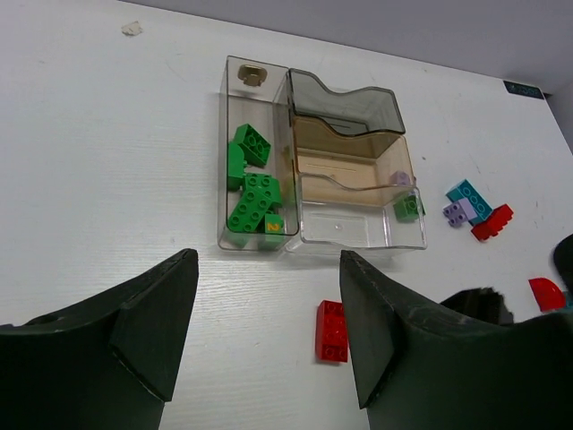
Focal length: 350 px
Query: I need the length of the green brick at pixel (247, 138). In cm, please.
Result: I'd put the green brick at pixel (247, 138) at 5.4 cm.
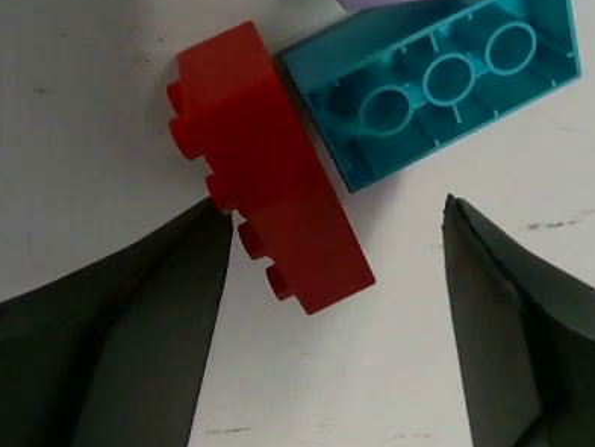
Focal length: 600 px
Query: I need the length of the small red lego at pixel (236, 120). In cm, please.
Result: I'd put the small red lego at pixel (236, 120) at 6.9 cm.
